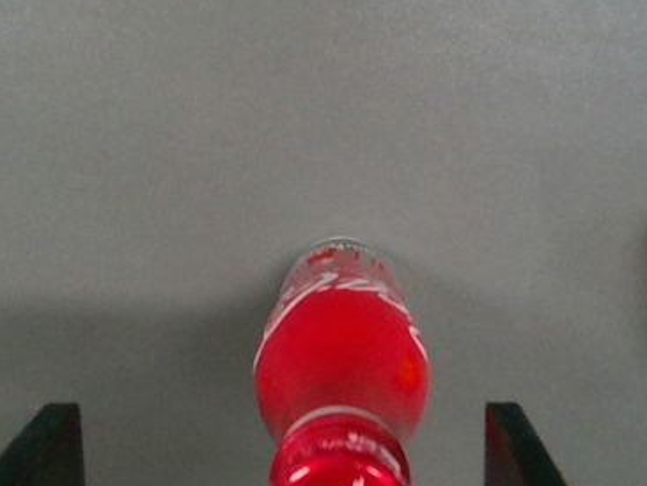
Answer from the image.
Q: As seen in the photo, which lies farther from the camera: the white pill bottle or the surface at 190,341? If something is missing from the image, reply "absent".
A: absent
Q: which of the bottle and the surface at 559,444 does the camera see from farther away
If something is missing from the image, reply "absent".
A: The surface at 559,444
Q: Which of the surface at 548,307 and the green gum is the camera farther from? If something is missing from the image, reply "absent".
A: absent
